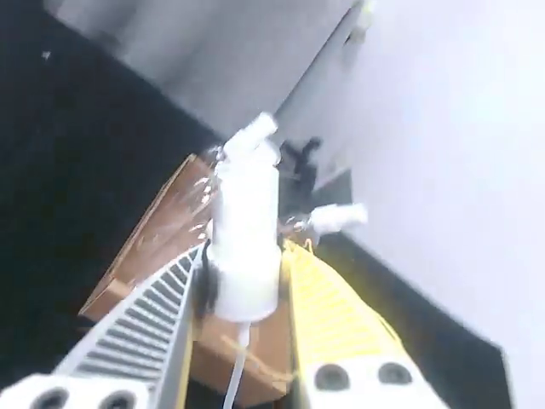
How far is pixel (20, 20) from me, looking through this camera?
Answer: approx. 43.5 cm
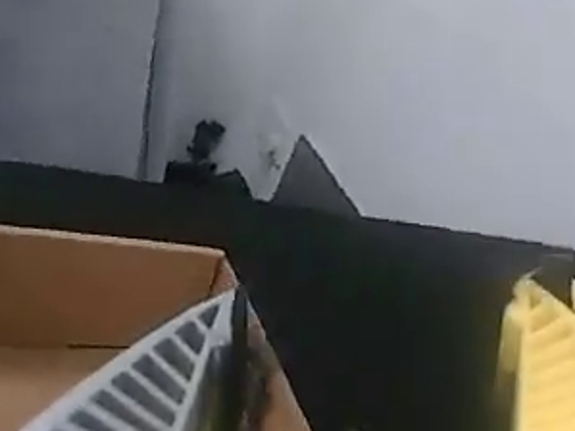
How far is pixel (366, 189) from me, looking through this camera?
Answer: approx. 123.3 cm
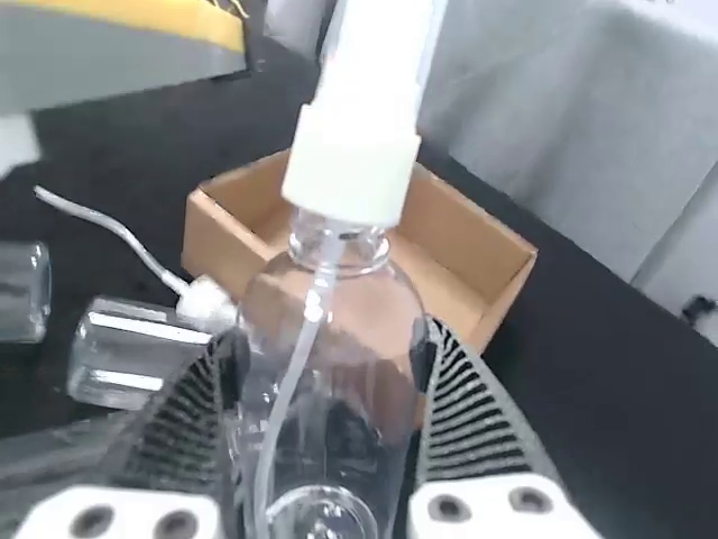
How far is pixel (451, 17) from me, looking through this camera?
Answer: approx. 55.2 cm
